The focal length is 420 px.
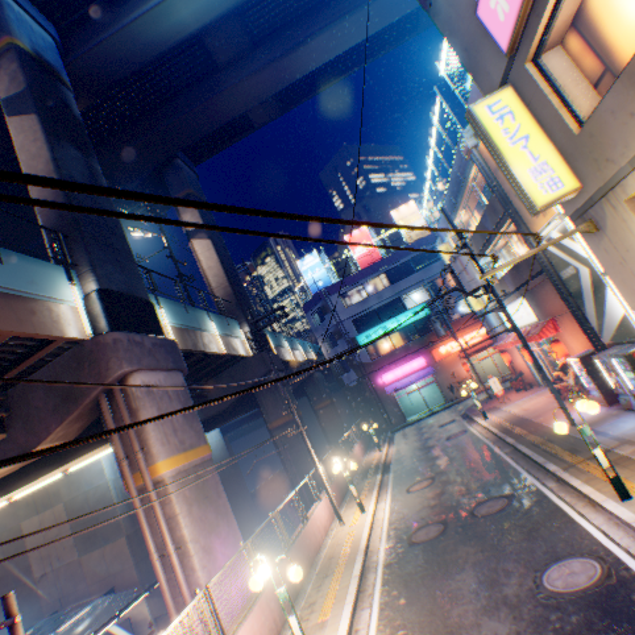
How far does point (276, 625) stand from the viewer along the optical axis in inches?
420

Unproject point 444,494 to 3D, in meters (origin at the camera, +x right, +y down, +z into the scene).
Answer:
(4.69, 6.55, 16.07)

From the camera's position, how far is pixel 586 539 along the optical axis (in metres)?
9.12

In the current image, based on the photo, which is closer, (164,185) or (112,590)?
(112,590)

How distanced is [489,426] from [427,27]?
28.0m

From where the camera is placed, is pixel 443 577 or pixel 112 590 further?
pixel 112 590

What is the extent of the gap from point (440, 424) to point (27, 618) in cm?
2782

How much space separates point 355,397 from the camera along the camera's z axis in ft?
148

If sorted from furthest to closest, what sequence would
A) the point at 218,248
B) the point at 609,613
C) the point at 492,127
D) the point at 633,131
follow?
the point at 218,248, the point at 492,127, the point at 609,613, the point at 633,131

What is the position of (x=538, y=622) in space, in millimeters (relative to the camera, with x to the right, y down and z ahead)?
(3696, 5115, 7411)

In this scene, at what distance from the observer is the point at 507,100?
8.31 metres

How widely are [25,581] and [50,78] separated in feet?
84.3

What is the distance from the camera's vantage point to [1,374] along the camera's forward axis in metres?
12.1

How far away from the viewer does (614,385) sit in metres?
15.3

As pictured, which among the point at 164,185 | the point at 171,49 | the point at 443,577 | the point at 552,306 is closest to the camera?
the point at 443,577

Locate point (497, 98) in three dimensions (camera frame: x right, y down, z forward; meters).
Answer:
(3.55, -4.37, 8.35)

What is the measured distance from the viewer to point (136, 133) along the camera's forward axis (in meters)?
26.3

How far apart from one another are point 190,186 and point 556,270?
924 inches

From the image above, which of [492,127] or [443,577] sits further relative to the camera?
[443,577]

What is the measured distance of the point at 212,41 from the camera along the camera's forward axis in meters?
23.3

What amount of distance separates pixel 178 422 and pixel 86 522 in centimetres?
1432

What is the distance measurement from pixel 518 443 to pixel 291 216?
58.6ft

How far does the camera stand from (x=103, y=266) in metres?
13.9
